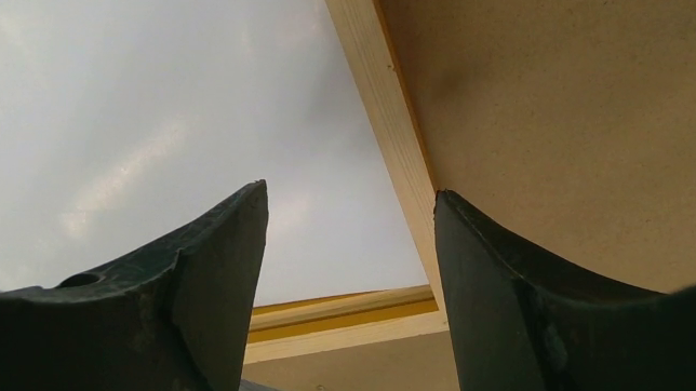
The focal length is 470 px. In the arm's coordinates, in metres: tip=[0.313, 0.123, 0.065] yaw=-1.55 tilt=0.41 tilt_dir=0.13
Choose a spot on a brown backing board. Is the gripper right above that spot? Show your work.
Brown backing board: at (598, 76)
Where the gripper would land: (355, 124)
Offset right in the picture ~ 0.095 m
Offset up in the picture ~ 0.024 m
Picture right, in the arm's axes = (cos(yaw), sin(yaw)) = (cos(-1.55), sin(-1.55)) = (0.021, -1.000)
Picture up, in the arm's axes = (-sin(yaw), cos(yaw)) = (1.000, 0.021)
Move = offset right * picture right + offset up * picture up = 0.095 * (0.021, -1.000) + 0.024 * (1.000, 0.021) = (0.026, -0.094) m
Goal = tip + move = (0.313, 0.123) + (0.026, -0.094) = (0.339, 0.029) m
Distance to move = sqrt(0.026**2 + (-0.094)**2) = 0.098 m
Lined up (within 0.02 m)? 0.098 >= 0.02, so no
